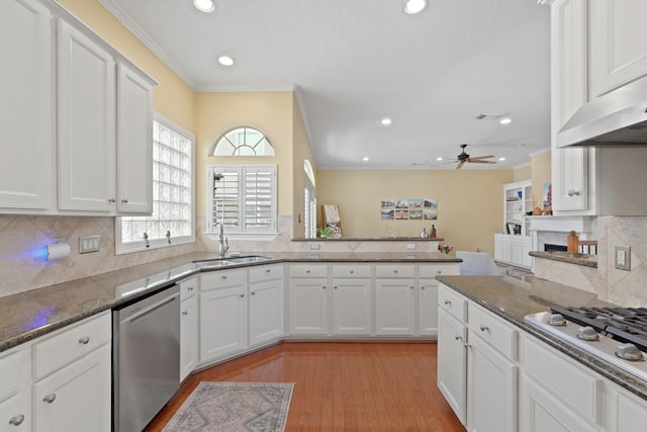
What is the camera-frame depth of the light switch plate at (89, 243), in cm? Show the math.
Edges: (78, 244), (99, 244)
Physical size across the line of sight ≈ 14.5 cm
Size in pixels = 99 - 78 = 21 px
Focal length ≈ 310 px
Depth = focal length × physical size / size in pixels = 310 × 14.5 / 21 = 214.0 cm
